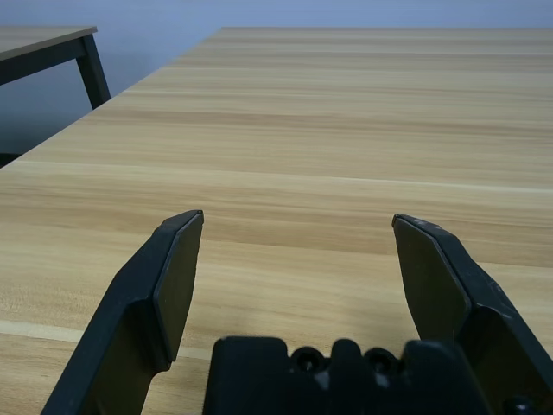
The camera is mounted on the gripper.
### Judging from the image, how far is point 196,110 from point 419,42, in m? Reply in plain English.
The distance of point 196,110 from point 419,42 is about 0.539 m.

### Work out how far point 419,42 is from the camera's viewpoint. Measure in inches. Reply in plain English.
The depth of point 419,42 is 27.6 in.

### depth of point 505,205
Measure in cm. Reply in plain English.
Point 505,205 has a depth from the camera of 23.3 cm.

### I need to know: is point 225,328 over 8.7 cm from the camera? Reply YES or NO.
YES

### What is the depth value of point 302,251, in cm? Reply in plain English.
The camera is separated from point 302,251 by 20.2 cm.

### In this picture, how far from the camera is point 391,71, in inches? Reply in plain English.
Seen from the camera, point 391,71 lies at a depth of 20.8 in.

